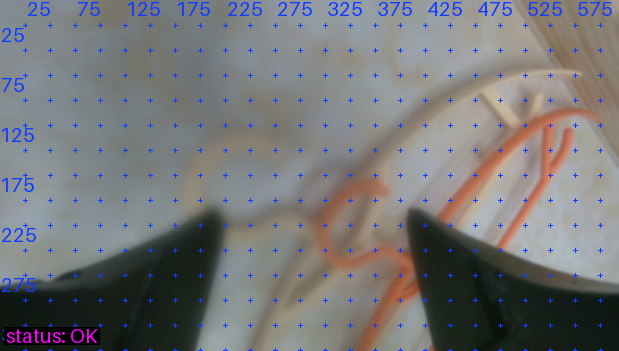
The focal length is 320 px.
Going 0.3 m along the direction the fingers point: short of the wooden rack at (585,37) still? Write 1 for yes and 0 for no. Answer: 0
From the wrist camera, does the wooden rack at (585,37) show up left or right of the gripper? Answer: To reach the wooden rack at (585,37), the hand has to go right.
